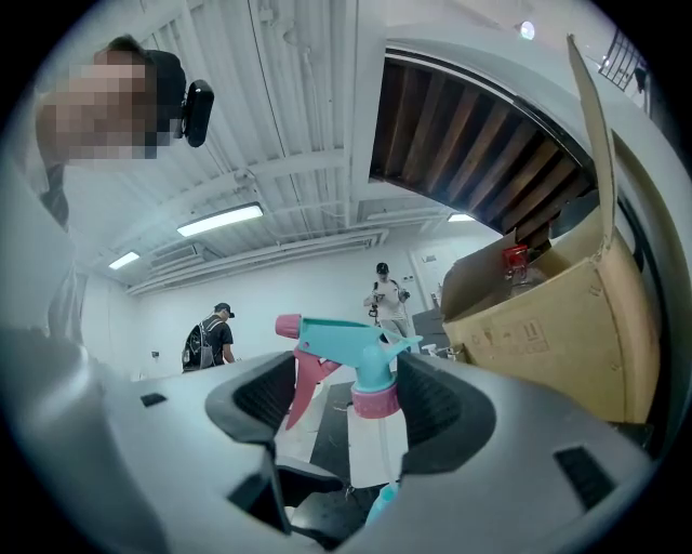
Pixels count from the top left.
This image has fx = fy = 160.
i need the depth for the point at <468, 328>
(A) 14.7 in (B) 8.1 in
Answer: (A) 14.7 in
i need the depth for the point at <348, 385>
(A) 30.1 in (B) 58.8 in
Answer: (A) 30.1 in
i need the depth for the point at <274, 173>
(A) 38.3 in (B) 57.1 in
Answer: (B) 57.1 in
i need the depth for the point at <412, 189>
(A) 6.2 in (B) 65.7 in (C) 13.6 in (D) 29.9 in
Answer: (B) 65.7 in
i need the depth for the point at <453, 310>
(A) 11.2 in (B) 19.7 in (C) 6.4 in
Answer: (B) 19.7 in
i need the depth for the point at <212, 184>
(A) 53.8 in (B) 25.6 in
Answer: (A) 53.8 in
